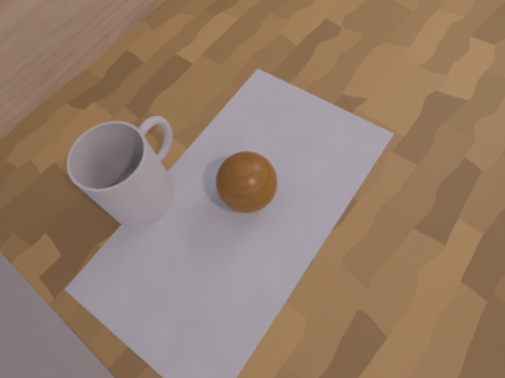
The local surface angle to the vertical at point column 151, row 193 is 0 deg.
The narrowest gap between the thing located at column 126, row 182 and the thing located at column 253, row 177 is 5.6 cm.
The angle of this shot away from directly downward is 26 deg.
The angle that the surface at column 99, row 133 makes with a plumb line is 0 deg.
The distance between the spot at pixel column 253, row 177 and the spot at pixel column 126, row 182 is 12.1 cm.
